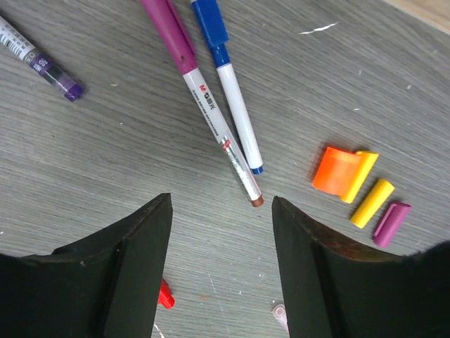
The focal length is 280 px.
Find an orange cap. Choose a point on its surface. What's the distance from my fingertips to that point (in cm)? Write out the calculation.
Where the fingertips would meet: pixel (221, 201), depth ≈ 14.9 cm
Orange cap: pixel (338, 167), depth ≈ 19.0 cm
Forward = object depth − fingertip depth = 19.0 − 14.9 = 4.1 cm
Right of the fingertips ≈ 8.0 cm
Down from the fingertips ≈ -1.9 cm
Total distance = √(forward² + right² + down²) = √(4.1² + 8.0² + (-1.9)²) = 9.2 cm
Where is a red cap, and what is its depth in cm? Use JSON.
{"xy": [166, 299], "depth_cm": 20.2}
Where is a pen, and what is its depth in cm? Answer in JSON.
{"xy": [162, 10], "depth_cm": 14.0}
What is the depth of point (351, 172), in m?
0.193
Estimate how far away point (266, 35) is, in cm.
16.3
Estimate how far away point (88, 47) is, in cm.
14.6
